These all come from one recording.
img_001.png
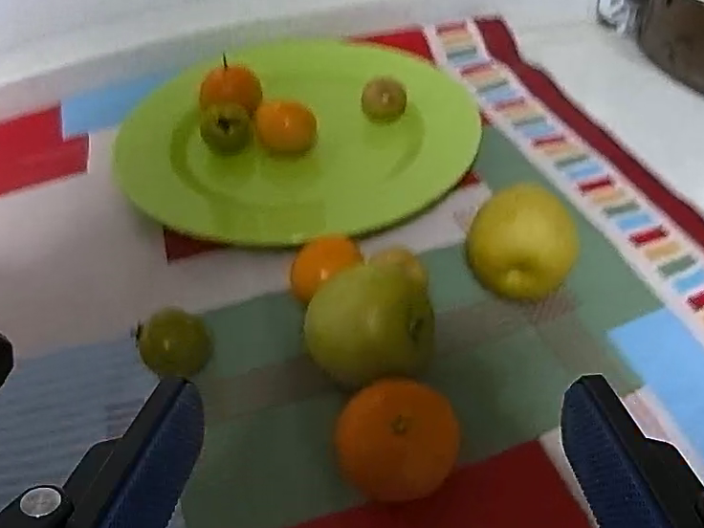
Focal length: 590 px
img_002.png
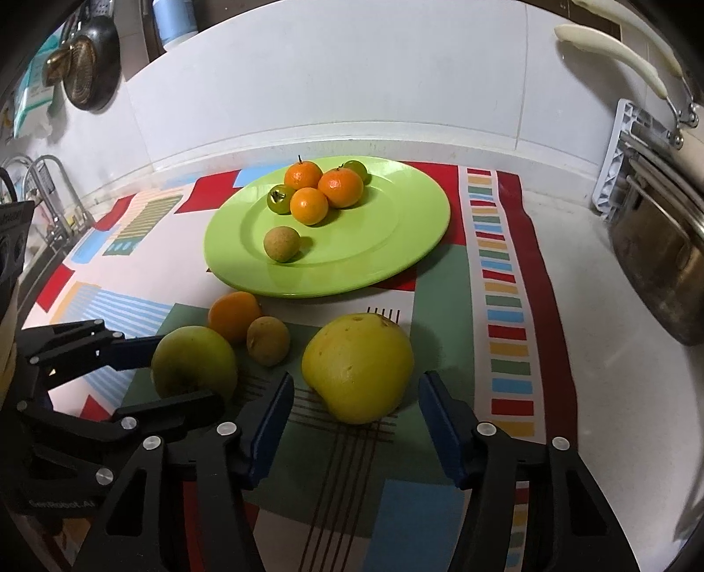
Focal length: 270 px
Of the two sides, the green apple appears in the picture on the left.
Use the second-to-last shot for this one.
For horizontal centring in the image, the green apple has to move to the left.
